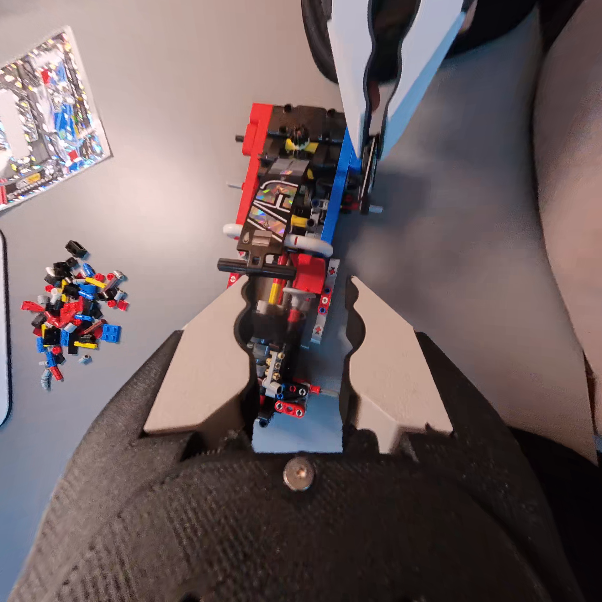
- how far away is point (355,41) from the camera in this shot
Use cm. Return JSON.
- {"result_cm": 12.8}
- How far from the lego car at (293,208) is point (397,582)? Use cm. Return JSON.
- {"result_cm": 14.0}
- Taking 10 centimeters as the threshold, is point (154,161) beyond it from the camera? Return JSON.
- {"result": true}
- In this picture, how far from the camera is the lego car at (293,208)? Use cm. Return JSON.
- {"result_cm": 14.0}
- Which is farther out, point (397,582) or point (423,418)? Return JSON.
- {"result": "point (423,418)"}
- How far are point (263,390) and point (566,184) from each other? Use cm. Return JSON.
- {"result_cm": 25.5}
- Point (154,161) to point (355,41), how far? Use cm. Return JSON.
- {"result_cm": 21.6}
- Please report the distance between the lens and point (566,184). Use cm. Return JSON.
- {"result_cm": 17.1}
